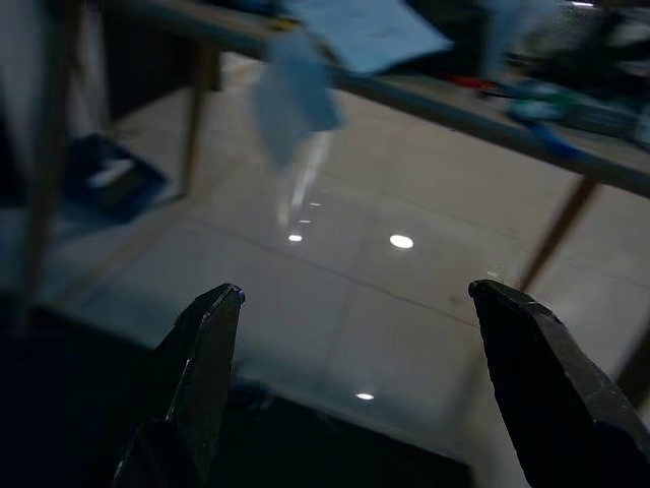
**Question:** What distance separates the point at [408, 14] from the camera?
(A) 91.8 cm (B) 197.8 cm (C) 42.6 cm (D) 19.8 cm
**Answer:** C

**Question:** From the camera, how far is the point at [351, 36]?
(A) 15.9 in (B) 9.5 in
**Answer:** A

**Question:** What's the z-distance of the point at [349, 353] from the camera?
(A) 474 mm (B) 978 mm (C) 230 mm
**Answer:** B

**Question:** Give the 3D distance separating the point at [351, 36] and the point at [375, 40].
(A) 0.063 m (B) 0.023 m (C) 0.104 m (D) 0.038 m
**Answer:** B

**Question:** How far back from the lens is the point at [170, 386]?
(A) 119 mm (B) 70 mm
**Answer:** B

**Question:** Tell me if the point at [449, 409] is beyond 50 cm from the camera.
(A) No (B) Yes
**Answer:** B

